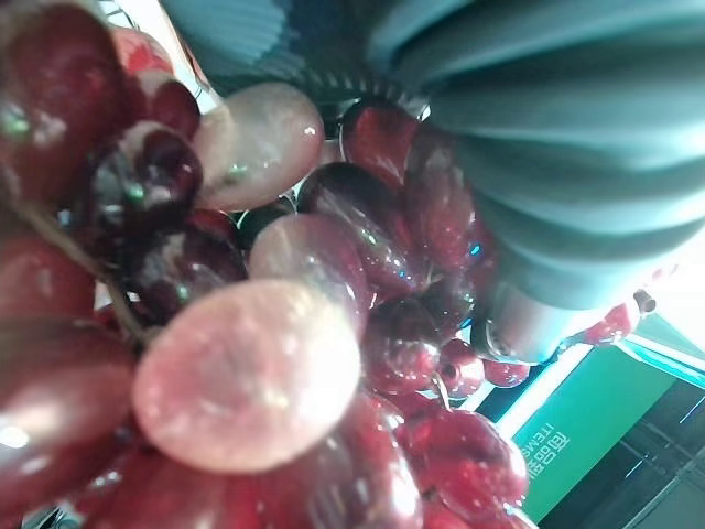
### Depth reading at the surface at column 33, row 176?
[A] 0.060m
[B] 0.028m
A

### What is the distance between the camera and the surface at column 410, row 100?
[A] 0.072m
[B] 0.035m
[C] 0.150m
A

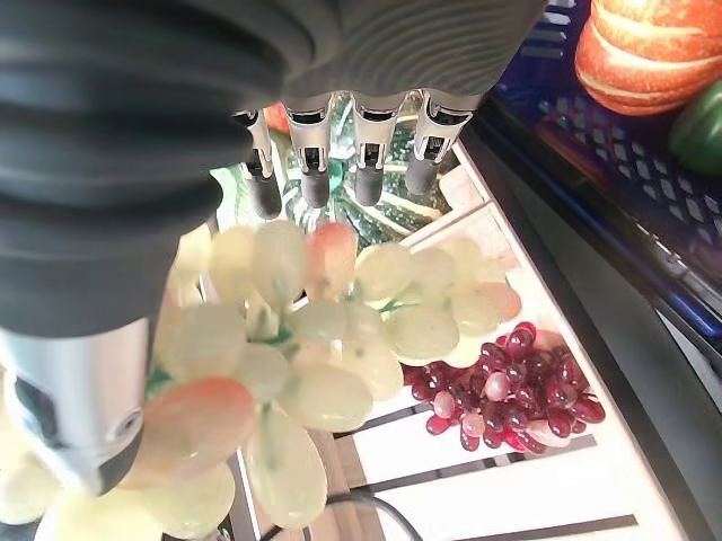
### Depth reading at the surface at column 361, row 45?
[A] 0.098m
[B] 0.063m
B

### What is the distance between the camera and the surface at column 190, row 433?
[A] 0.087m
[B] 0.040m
A

